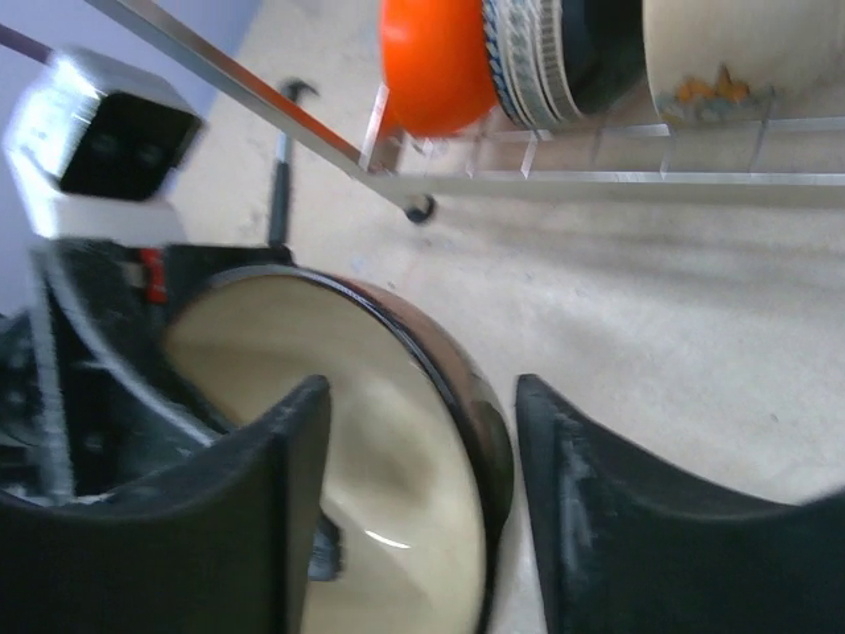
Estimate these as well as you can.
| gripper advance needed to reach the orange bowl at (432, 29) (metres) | 0.21 |
